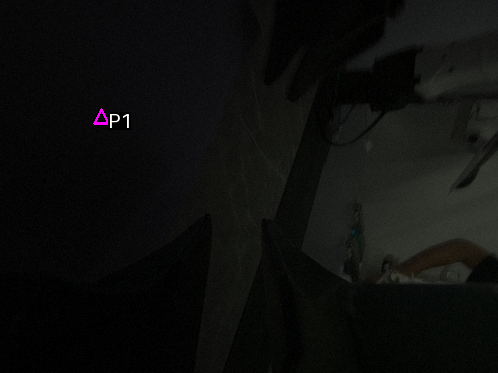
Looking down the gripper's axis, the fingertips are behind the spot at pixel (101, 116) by 5 centimetres.
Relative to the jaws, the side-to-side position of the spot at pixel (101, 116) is 7 centimetres to the left.
